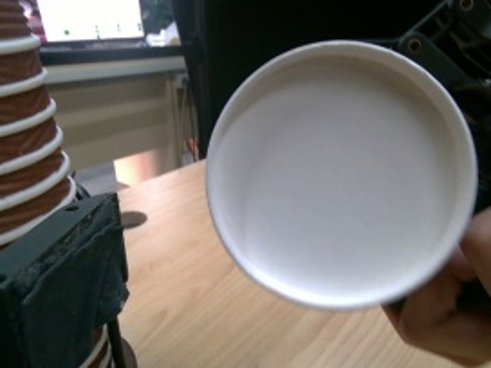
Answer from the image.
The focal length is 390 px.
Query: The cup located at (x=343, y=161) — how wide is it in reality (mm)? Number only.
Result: 53
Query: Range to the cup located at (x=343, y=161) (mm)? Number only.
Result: 81
